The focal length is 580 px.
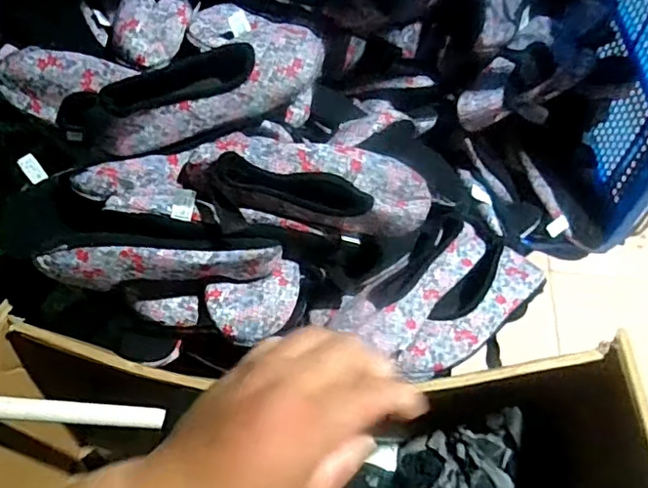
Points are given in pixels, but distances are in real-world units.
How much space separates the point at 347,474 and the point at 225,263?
349 millimetres

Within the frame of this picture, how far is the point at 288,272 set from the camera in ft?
2.171

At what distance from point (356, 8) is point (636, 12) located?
544mm

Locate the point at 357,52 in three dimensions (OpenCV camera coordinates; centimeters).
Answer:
(4.7, -28.3, 87.1)

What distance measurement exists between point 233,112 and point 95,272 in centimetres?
22.3

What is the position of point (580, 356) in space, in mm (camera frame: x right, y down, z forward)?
(279, 124, 649)

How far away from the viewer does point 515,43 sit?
0.897 metres

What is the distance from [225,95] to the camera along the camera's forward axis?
1.995 feet

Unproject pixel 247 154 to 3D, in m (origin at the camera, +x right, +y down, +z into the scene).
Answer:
(-0.081, -0.092, 0.598)

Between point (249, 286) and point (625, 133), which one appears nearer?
point (249, 286)

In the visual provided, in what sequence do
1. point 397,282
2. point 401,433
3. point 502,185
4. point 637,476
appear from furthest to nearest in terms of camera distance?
point 502,185 > point 401,433 > point 397,282 > point 637,476

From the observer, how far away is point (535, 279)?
74.6cm

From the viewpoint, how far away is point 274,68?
2.014 feet

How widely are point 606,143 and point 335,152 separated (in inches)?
26.53

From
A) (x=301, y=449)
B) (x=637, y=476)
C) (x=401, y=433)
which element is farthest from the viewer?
(x=401, y=433)

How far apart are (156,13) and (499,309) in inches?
21.44

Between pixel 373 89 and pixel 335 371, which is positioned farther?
pixel 373 89

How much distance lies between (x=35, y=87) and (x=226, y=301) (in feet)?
1.069

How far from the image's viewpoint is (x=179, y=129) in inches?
24.01

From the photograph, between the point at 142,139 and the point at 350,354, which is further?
the point at 142,139

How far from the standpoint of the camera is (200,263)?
0.589 m

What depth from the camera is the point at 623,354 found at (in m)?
0.642

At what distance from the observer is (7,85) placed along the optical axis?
0.638m
